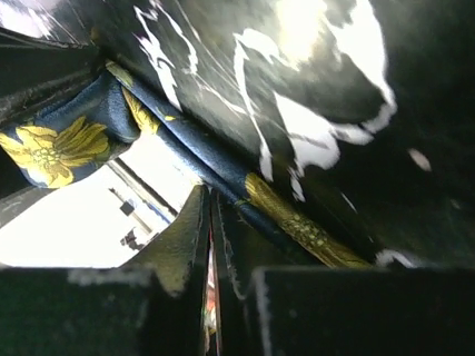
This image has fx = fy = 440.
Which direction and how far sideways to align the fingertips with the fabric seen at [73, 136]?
To line the gripper up with the fabric seen at [73, 136], it needs to move 0.046 metres left.

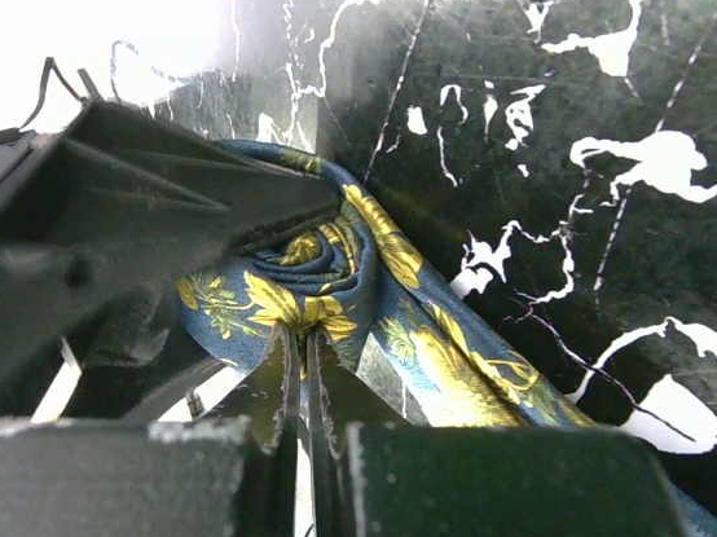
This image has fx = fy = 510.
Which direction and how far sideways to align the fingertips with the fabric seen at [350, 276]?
To line the gripper up with the fabric seen at [350, 276], it needs to move 0.013 metres right.

